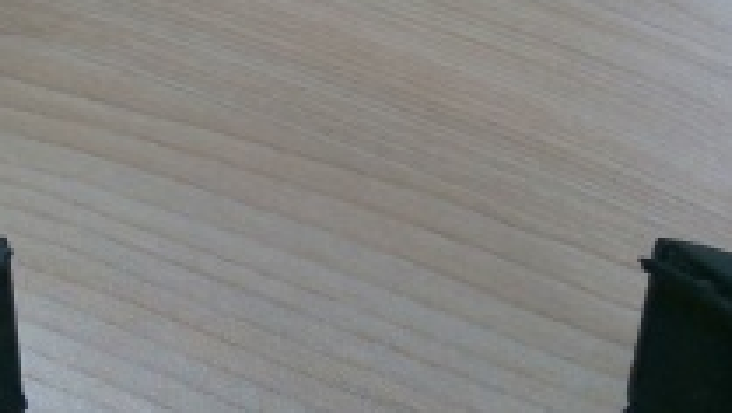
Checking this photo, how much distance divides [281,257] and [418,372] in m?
0.035

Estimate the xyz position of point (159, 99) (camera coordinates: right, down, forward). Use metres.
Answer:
(-0.048, -0.025, 0.172)

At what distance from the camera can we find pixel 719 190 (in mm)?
181

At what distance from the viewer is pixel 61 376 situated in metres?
0.130

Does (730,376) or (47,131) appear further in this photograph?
(47,131)

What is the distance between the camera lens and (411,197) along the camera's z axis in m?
0.166

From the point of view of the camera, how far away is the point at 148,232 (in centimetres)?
15.0

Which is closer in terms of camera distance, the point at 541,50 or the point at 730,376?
the point at 730,376

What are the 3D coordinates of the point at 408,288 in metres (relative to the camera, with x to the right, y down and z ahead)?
(0.008, 0.016, 0.153)

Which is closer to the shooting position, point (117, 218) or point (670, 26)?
point (117, 218)

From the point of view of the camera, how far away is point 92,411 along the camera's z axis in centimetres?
12.7

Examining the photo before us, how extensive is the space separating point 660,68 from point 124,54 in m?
0.133

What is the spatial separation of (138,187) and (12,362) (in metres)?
0.074

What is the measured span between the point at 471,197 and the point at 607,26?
73 mm

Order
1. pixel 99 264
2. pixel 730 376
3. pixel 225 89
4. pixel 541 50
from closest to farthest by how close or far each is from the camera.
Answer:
pixel 730 376 < pixel 99 264 < pixel 225 89 < pixel 541 50

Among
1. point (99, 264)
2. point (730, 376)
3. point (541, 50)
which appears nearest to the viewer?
point (730, 376)

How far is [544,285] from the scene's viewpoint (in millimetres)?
159

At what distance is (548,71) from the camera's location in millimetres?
197

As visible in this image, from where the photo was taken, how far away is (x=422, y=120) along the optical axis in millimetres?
180

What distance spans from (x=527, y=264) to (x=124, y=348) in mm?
82

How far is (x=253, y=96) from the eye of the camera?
177mm

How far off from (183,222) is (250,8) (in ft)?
0.224

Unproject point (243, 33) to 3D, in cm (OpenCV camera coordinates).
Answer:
(-3.1, -4.3, 18.9)
